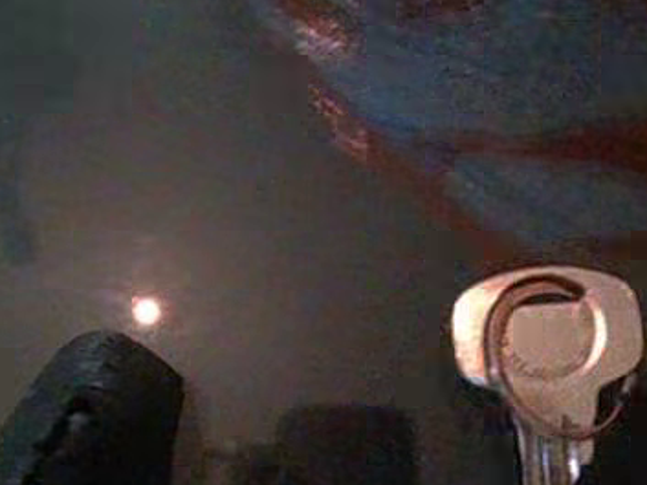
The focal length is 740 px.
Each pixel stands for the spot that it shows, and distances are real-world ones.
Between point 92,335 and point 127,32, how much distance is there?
2.72 inches

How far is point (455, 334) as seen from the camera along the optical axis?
0.328 feet

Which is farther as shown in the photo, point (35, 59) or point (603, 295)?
point (35, 59)

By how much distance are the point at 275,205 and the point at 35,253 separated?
1.53 inches

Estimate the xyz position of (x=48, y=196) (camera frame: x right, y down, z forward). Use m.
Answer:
(-0.044, -0.007, 0.123)

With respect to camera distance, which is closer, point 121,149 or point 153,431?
point 153,431

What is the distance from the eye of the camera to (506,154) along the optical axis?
120mm

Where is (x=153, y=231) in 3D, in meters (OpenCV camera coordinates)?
(-0.027, -0.002, 0.120)

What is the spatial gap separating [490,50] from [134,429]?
0.273ft

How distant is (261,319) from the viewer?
115 millimetres

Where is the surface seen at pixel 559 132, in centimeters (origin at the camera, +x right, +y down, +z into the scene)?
(3.8, -1.8, 11.9)

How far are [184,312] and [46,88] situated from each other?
4.6 centimetres

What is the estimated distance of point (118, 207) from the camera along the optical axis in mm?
122

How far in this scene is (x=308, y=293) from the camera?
0.115 metres

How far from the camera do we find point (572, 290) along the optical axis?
0.097 m

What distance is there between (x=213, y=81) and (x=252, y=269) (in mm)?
34

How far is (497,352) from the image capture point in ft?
0.309

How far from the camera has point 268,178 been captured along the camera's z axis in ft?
0.399

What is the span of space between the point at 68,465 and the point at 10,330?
0.049 m

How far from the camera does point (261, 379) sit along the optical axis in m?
0.113
